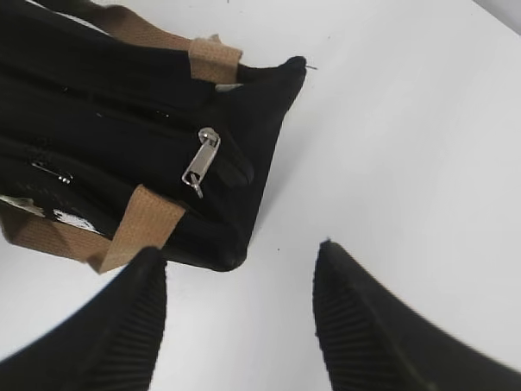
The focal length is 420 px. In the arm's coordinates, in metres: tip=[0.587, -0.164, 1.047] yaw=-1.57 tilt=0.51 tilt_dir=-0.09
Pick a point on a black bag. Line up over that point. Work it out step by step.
Black bag: pixel (113, 147)
Where the gripper would land: (226, 250)
Error right in the picture: about -0.055 m
Error up in the picture: about 0.053 m
Picture right, in the arm's axes = (cos(yaw), sin(yaw)) = (cos(-1.57), sin(-1.57)) = (0.001, -1.000)
Picture up, in the arm's axes = (-sin(yaw), cos(yaw)) = (1.000, 0.001)
Move = error right * picture right + error up * picture up = -0.055 * (0.001, -1.000) + 0.053 * (1.000, 0.001) = (0.053, 0.055) m
Target = tip + move = (0.587, -0.164) + (0.053, 0.055) = (0.640, -0.109) m
Distance to move = sqrt(0.053^2 + 0.055^2) = 0.076 m
Lined up before the move (within 0.02 m)? 0.076 >= 0.02, so no
